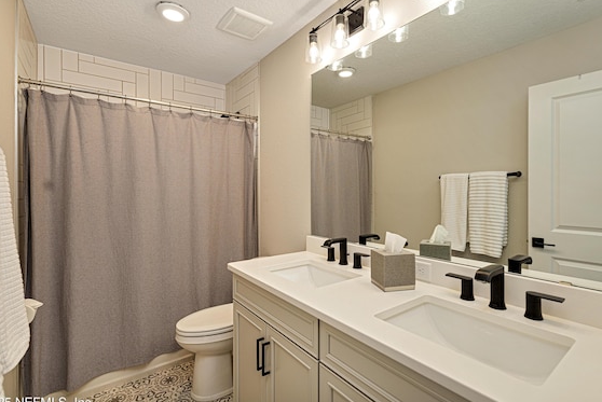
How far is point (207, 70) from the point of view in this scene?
258 centimetres

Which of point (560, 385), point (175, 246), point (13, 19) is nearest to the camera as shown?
point (560, 385)

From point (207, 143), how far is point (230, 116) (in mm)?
292

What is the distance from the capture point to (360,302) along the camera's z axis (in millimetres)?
1019

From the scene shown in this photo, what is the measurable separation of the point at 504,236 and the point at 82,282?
228 centimetres

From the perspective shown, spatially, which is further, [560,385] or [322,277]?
[322,277]

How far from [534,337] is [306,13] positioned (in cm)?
193

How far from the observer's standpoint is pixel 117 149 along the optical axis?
2005 mm

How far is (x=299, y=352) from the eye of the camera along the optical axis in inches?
42.6

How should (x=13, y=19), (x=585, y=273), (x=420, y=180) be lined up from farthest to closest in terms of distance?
1. (x=13, y=19)
2. (x=420, y=180)
3. (x=585, y=273)

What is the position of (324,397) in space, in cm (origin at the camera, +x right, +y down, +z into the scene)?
(8, 63, 96)

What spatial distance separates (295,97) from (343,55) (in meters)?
0.48

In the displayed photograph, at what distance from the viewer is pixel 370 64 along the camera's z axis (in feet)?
4.90

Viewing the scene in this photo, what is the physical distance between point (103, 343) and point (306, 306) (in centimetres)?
169

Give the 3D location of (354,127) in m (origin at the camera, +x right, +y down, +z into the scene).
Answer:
(0.30, -0.41, 1.61)

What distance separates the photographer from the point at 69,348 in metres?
1.86

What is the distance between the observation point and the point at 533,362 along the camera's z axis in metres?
0.77

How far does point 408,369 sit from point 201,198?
1924 millimetres

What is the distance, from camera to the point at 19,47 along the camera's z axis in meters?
1.68

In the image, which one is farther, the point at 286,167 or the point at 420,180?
the point at 286,167

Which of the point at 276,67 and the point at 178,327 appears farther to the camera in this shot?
the point at 276,67

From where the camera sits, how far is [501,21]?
101 centimetres

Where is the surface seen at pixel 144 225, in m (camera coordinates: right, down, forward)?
(-1.07, 0.17, 2.08)
